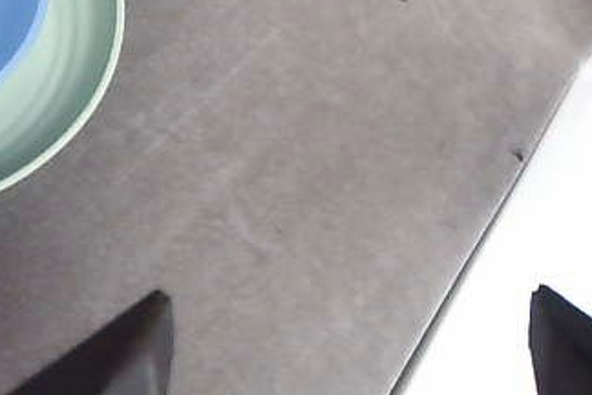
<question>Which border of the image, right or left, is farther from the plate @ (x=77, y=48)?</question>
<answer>Right.</answer>
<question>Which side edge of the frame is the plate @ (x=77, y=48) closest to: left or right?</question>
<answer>Left.</answer>
